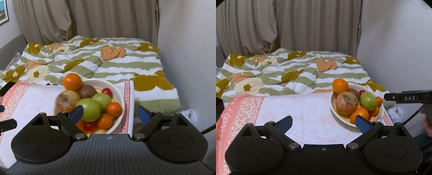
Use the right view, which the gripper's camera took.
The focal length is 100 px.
The physical width of the brownish apple at pixel (346, 103) comes out to 3 inches.
When the cloth at pixel (299, 107) and the brownish apple at pixel (346, 103) are compared by distance to the camera, the closer is the brownish apple.
The z-distance from the camera to the white bowl at pixel (381, 116) is 11 inches.
